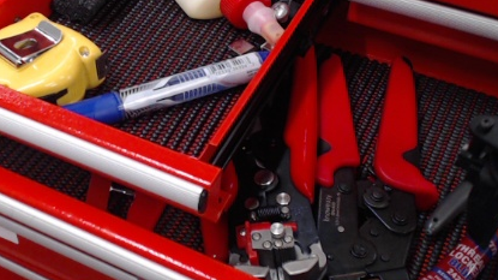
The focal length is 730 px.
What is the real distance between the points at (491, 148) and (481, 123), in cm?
1.2
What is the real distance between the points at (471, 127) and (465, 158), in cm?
1.9
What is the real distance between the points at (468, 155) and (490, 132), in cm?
1.9
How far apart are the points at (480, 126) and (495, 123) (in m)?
0.006
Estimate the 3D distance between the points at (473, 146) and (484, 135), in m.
0.01
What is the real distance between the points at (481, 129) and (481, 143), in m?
0.006
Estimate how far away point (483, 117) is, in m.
0.31
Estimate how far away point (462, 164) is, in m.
0.33
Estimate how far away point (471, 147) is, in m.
0.32
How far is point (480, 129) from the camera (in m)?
0.31
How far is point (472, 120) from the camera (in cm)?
31.0
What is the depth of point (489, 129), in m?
0.31
